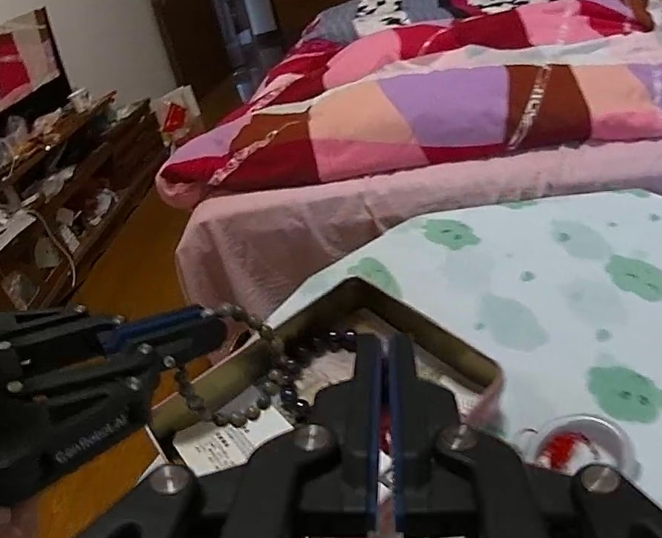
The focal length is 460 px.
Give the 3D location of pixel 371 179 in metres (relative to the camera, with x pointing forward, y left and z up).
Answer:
(0.858, -0.077, 0.171)

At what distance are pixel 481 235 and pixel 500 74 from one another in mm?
570

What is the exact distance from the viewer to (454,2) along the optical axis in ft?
5.39

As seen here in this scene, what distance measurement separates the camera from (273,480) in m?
0.07

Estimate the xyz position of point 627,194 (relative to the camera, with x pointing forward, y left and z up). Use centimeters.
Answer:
(40.8, -31.5, 7.5)

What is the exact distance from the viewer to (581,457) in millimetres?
243

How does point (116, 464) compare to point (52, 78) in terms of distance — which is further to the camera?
point (52, 78)

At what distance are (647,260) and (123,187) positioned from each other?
7.183 feet

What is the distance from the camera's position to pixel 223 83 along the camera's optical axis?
148.25 inches

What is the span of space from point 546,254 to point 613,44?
874mm

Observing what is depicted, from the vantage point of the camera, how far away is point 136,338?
19.9 cm

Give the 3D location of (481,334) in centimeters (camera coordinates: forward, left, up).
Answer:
(34.7, -11.9, -5.3)

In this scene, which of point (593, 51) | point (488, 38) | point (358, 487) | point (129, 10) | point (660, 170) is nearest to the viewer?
point (358, 487)

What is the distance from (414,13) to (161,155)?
151.4 cm

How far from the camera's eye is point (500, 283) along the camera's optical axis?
38.0 centimetres

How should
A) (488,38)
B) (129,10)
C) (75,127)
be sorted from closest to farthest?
(488,38) → (75,127) → (129,10)

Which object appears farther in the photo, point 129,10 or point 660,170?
point 129,10

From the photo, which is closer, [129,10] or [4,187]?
[4,187]

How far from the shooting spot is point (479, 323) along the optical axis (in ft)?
1.17

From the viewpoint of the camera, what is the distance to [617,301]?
324mm

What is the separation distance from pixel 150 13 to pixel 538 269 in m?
3.44

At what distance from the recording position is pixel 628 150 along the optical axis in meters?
0.75

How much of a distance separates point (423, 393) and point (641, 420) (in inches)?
9.95
